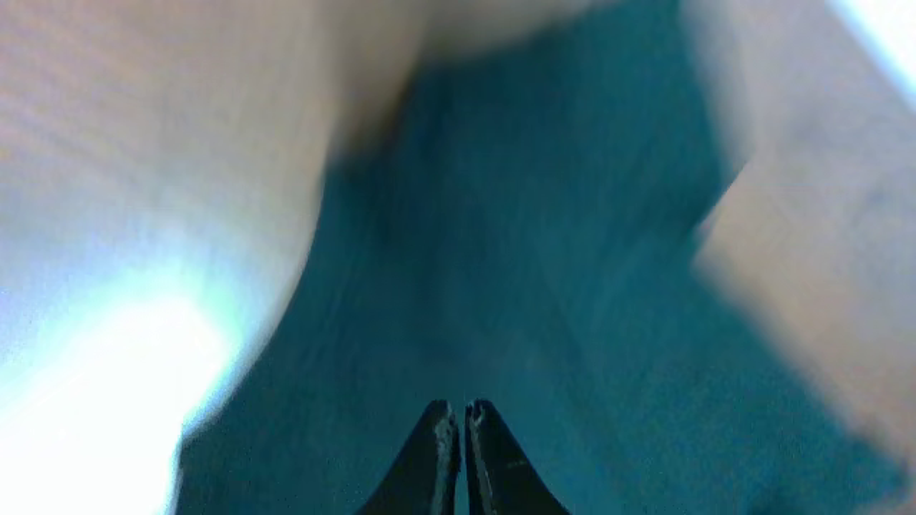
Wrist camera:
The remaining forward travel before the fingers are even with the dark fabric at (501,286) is 144 millimetres.
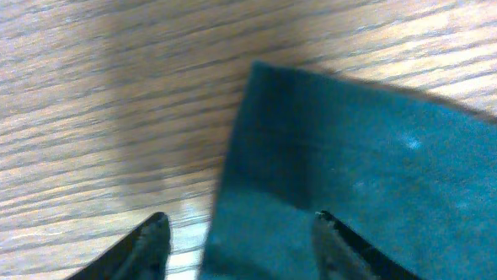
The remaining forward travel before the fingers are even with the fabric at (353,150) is 16 millimetres.
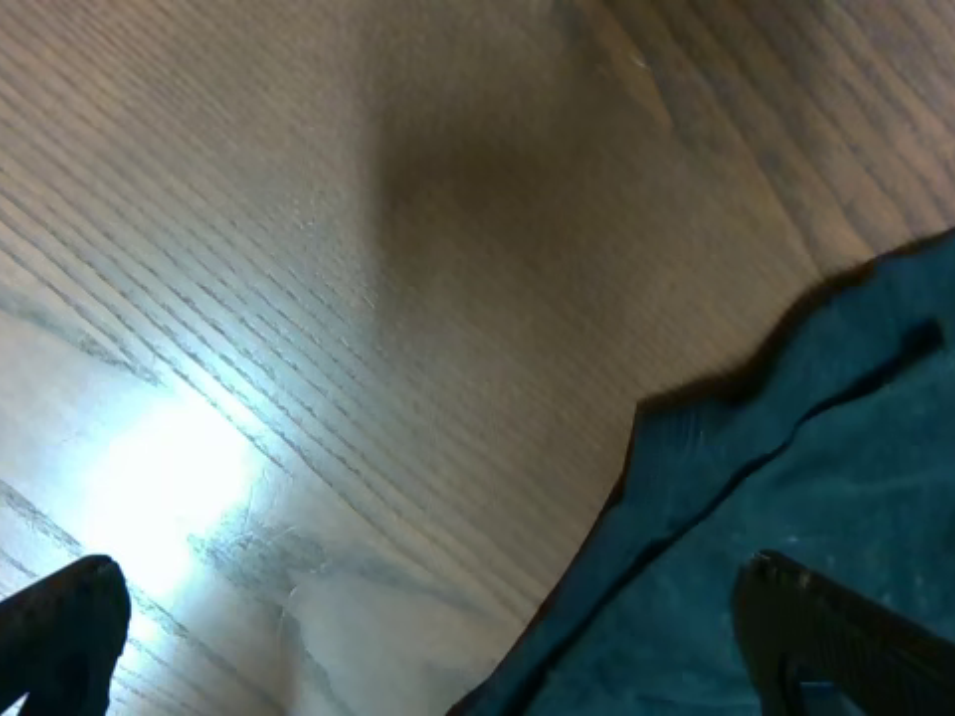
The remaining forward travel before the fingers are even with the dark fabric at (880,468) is 141 millimetres.
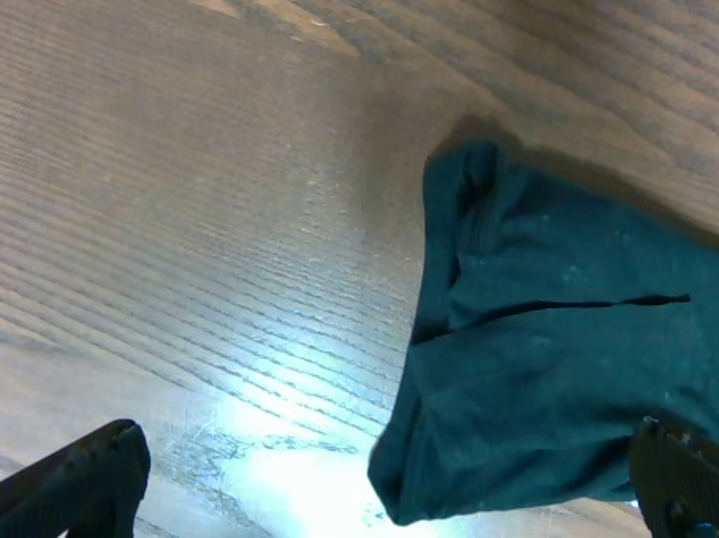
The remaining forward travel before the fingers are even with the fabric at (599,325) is 139 millimetres.
